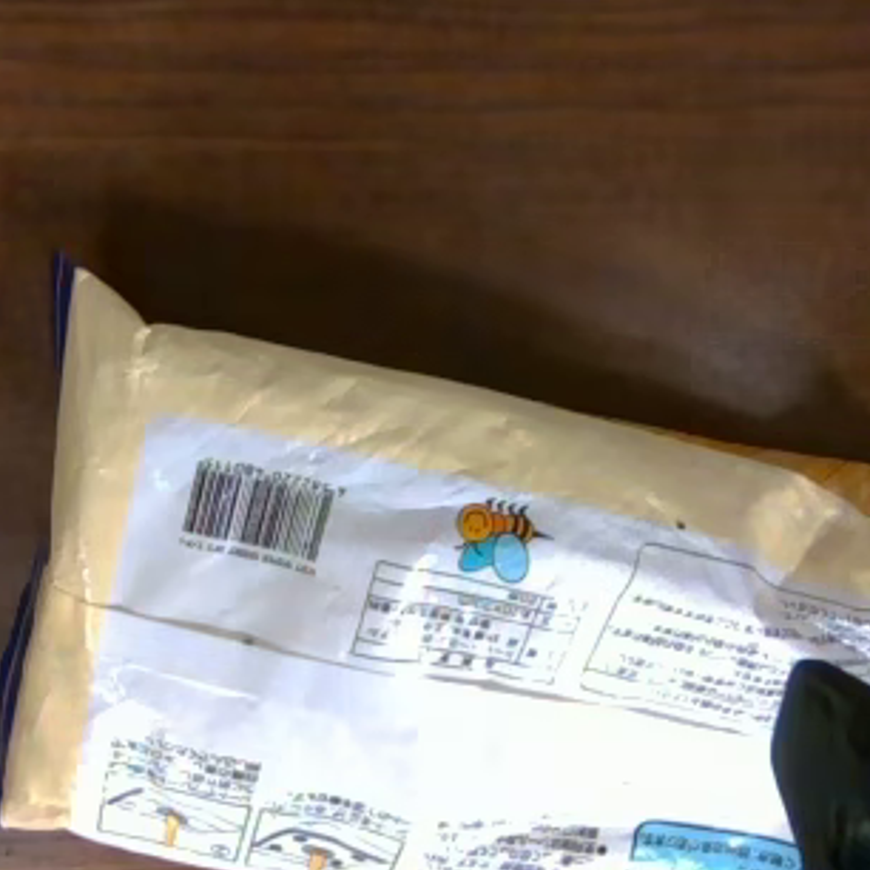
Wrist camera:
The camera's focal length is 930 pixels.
Please estimate the real-world length of the barcode at column 260, row 507, taking its longest visible dimension.
(a) 1.2 cm (b) 2.4 cm (c) 5.0 cm (d) 10.3 cm
=> b
